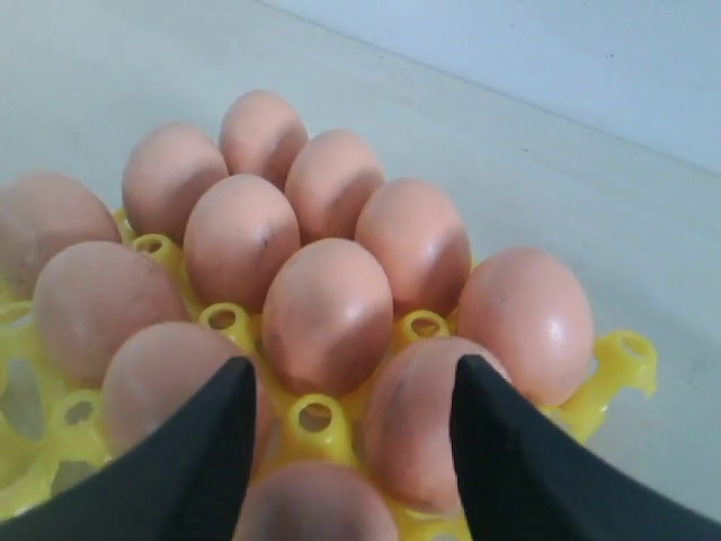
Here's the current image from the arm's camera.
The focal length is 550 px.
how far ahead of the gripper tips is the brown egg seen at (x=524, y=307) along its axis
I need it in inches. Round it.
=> 2in ahead.
